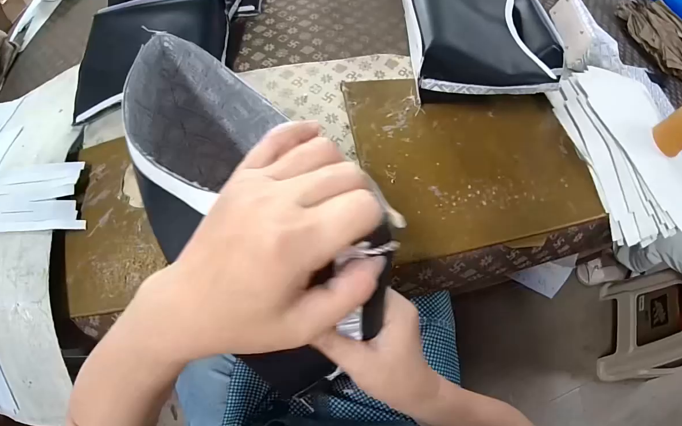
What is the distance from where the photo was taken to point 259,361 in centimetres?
54.5

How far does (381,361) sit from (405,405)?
47 millimetres

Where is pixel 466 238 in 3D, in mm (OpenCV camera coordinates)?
(166, 34, 448)

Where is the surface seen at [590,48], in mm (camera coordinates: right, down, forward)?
(533, -365, 560)

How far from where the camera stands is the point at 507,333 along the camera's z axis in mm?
1113

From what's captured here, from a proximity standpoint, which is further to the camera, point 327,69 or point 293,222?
point 327,69

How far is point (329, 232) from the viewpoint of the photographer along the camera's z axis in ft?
0.474

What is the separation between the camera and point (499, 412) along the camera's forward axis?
0.882ft

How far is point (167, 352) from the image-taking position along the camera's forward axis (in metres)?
0.166

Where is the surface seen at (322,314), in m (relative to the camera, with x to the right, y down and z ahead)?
(-0.009, 0.048, 0.163)

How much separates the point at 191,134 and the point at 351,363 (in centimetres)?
32.0

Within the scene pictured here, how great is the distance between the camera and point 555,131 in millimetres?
547

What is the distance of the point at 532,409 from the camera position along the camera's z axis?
104.6 cm

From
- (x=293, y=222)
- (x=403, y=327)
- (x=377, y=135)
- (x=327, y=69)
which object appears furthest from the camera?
(x=327, y=69)

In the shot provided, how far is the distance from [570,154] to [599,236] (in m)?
0.157

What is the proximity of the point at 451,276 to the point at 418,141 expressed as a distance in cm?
20.8

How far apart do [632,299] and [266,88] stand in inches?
54.79

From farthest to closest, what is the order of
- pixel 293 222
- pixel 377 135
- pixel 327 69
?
1. pixel 327 69
2. pixel 377 135
3. pixel 293 222

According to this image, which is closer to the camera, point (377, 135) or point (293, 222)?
point (293, 222)

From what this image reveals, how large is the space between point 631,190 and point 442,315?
411 mm

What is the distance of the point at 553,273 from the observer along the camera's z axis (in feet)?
3.411

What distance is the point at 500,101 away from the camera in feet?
1.864
